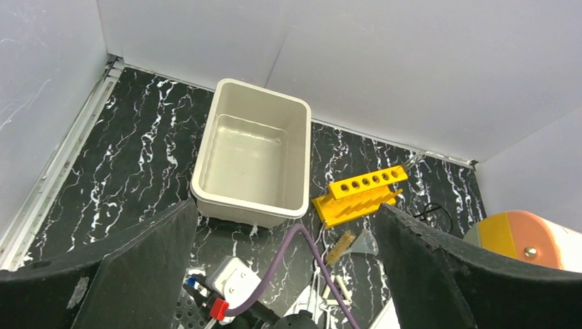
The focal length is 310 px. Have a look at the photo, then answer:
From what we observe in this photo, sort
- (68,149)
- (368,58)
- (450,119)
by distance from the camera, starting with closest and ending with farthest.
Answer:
(68,149) → (368,58) → (450,119)

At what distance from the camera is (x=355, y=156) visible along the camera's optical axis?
881mm

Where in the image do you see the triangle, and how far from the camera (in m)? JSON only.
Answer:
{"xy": [363, 242], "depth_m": 0.740}

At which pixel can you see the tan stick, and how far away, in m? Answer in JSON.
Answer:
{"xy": [340, 246], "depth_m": 0.696}

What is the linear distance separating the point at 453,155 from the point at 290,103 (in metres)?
0.652

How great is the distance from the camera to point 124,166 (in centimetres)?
63.9

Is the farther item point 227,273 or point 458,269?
point 227,273

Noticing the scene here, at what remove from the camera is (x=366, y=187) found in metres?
0.718

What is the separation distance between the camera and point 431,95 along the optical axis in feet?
2.724

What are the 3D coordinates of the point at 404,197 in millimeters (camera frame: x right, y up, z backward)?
(321, -94, -868)

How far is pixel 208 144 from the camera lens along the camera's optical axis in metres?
0.586

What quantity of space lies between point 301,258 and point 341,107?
0.442 meters

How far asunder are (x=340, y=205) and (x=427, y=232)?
658 mm

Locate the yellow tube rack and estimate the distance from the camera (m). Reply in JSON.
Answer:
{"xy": [359, 194], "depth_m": 0.749}

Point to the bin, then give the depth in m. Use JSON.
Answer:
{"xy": [252, 159], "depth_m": 0.749}

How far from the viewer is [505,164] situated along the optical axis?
979 millimetres

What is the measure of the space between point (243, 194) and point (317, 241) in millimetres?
199

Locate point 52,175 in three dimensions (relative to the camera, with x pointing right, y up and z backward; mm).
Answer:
(-459, -21, -584)

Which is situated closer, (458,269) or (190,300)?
(458,269)

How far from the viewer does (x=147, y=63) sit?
783 mm

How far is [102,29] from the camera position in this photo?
71.2 cm
